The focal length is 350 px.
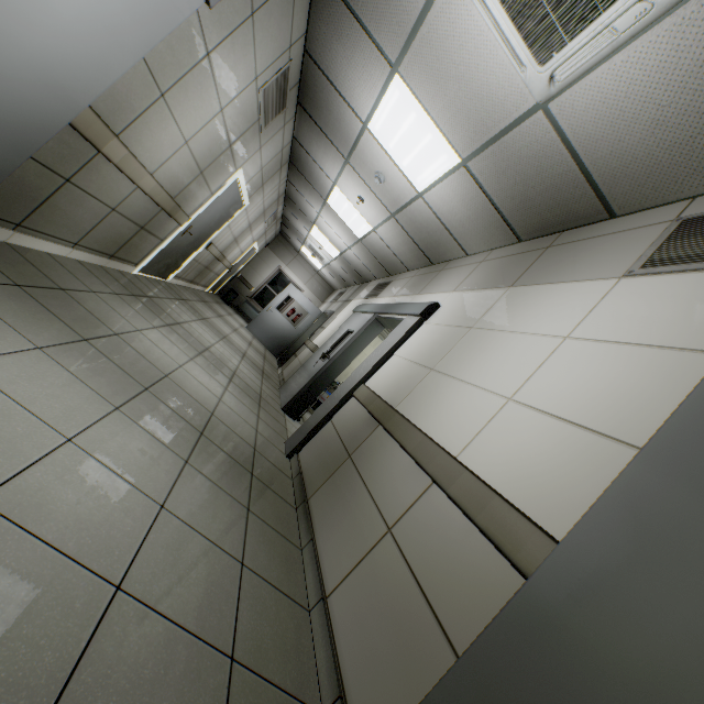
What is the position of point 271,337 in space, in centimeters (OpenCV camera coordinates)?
(-254, -47, 1106)

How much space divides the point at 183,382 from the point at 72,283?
123 cm

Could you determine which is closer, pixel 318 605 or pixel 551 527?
pixel 551 527

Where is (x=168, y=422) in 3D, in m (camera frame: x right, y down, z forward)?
(-1.23, 0.48, 2.36)

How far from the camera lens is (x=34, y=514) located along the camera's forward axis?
3.81 feet

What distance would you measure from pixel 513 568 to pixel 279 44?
179 inches

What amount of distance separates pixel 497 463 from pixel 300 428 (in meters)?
2.74

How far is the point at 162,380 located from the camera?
2848 millimetres

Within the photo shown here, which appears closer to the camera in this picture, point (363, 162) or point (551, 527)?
point (551, 527)

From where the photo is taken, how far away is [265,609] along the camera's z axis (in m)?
1.65

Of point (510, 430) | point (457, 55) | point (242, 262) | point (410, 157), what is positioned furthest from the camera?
point (242, 262)

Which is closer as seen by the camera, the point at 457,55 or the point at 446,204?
the point at 457,55

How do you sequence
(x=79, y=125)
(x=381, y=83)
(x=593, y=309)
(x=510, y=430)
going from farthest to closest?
(x=381, y=83) > (x=79, y=125) > (x=593, y=309) > (x=510, y=430)

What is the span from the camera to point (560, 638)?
1.01 metres

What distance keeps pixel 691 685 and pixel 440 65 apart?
3554mm

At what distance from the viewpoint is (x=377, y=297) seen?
6863 mm

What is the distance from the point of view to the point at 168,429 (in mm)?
2293

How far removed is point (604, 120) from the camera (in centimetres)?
217

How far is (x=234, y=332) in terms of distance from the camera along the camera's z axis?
27.8 ft

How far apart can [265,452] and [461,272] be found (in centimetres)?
306

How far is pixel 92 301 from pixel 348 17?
330 cm

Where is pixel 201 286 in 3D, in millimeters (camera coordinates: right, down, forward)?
(-4216, -1838, 9883)

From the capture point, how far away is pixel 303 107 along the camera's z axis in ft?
15.9
